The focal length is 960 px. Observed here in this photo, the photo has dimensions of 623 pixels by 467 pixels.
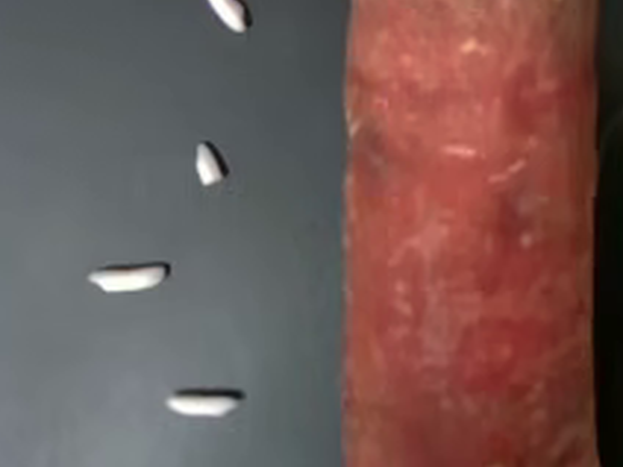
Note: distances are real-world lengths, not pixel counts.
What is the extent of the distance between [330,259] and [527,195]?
1.03 inches

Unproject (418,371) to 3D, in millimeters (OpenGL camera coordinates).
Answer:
(8, -10, -71)

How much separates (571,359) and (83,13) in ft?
0.173

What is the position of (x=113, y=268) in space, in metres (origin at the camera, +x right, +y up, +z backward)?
(-0.018, -0.004, -0.096)

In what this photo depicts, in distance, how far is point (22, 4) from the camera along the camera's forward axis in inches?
3.65

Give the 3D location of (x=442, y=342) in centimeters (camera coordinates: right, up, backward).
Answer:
(1.0, -0.8, -7.0)

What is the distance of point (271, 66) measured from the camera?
0.088 meters

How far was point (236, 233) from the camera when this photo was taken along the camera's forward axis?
0.303 ft

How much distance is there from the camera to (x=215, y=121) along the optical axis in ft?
0.298

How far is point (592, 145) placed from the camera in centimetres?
7.3

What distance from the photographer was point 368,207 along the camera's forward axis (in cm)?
7.4

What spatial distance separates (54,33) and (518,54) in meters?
0.044

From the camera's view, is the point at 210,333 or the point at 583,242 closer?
the point at 583,242

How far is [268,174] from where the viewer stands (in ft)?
0.297

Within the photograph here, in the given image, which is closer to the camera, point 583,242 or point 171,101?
point 583,242

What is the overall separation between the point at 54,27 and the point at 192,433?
4.0 centimetres

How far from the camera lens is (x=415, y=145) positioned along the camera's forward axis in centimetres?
7.1

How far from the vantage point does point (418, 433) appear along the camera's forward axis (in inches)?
2.80
